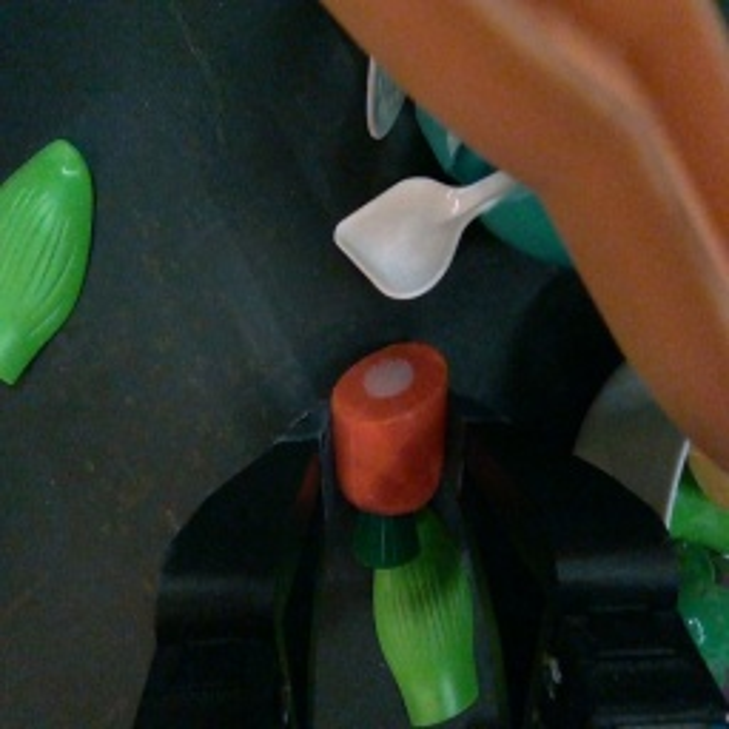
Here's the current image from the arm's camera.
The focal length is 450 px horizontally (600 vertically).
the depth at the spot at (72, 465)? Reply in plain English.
Depth: 4.6 inches.
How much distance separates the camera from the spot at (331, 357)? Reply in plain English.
Its depth is about 5.0 inches.
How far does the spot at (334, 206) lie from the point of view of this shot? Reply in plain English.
That's 4.9 inches.
